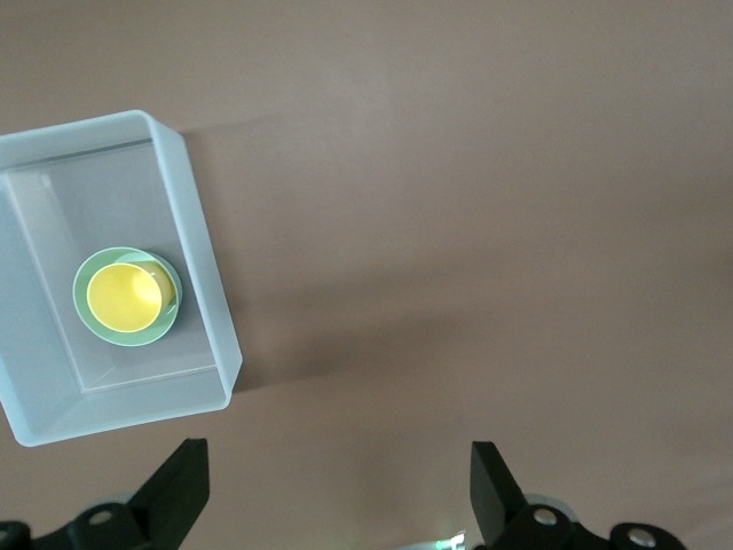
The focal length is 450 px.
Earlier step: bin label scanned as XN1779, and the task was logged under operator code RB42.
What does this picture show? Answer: A pale plastic bin holding a yellow cup in a green bowl sits on a plain brownish surface, with two dark gripper fingers at the bottom edge.
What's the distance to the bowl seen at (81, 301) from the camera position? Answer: About 51.4 cm.
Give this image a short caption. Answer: Nested tableware in a plastic bin
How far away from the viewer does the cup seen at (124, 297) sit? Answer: Estimated at 49.9 cm.
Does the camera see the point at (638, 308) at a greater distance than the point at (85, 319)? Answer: Yep
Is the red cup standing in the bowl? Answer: The cup in the bowl is yellow, not red.
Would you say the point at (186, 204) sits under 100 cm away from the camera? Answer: Yep
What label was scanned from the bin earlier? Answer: The bin label was scanned as XN1779.
